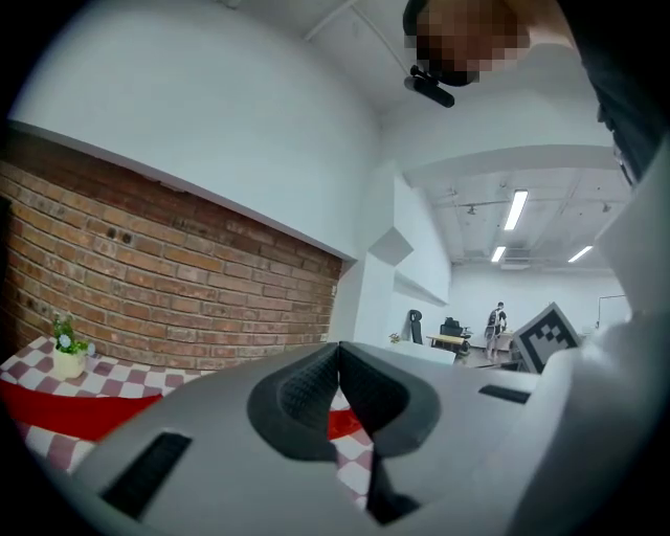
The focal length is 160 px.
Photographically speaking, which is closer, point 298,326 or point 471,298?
point 298,326

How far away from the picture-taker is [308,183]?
0.695 metres

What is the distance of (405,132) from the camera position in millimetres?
1065

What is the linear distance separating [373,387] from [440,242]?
4.005 m

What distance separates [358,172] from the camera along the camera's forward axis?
990 mm

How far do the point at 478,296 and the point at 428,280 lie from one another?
393.1cm

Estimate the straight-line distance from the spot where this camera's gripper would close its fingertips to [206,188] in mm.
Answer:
596

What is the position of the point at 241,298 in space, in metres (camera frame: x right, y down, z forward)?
(-0.402, 0.137, 0.616)

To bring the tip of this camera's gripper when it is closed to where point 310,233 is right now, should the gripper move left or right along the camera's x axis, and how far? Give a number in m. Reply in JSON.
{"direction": "left", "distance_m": 0.122}

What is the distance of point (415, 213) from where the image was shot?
1171 millimetres

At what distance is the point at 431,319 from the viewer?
129.19 inches

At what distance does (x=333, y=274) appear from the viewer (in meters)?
1.018

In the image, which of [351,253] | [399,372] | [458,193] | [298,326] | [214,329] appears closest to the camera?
[399,372]

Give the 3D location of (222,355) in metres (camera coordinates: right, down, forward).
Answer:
(-0.477, 0.375, 0.538)

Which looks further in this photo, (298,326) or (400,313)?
(400,313)

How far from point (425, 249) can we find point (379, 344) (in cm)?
174.6

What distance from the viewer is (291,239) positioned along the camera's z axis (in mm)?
795

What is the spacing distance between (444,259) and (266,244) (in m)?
4.282

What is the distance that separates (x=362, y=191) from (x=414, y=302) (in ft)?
6.319

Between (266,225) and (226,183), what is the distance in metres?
0.273

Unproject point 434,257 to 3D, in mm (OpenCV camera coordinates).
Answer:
(1877, -189, 2707)

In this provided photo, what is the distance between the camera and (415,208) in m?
1.172

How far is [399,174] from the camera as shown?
979 mm

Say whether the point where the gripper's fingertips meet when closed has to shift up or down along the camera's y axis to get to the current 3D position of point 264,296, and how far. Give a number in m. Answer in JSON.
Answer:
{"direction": "down", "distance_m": 0.085}

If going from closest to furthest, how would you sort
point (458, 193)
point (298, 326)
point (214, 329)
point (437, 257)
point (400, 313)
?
1. point (214, 329)
2. point (298, 326)
3. point (400, 313)
4. point (458, 193)
5. point (437, 257)

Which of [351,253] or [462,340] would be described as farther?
[462,340]

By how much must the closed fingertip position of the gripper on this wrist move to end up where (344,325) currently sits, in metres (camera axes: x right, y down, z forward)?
(0.050, 0.296, 0.810)
